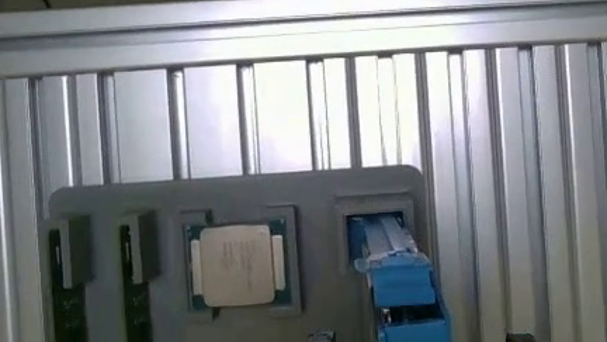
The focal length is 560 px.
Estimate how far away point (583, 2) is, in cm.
31.5
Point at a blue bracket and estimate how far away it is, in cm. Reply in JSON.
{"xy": [410, 311], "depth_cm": 15.4}
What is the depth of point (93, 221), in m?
0.297
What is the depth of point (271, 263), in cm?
28.5
